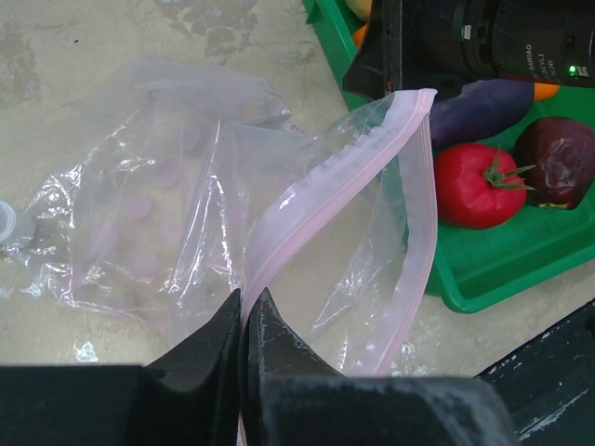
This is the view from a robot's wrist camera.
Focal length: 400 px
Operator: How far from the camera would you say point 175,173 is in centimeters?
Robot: about 35.6 cm
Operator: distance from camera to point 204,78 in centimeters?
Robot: about 38.0 cm
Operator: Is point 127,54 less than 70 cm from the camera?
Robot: yes
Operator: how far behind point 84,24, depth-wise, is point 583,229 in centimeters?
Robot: about 6.9 cm
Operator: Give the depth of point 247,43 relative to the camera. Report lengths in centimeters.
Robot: about 39.7 cm
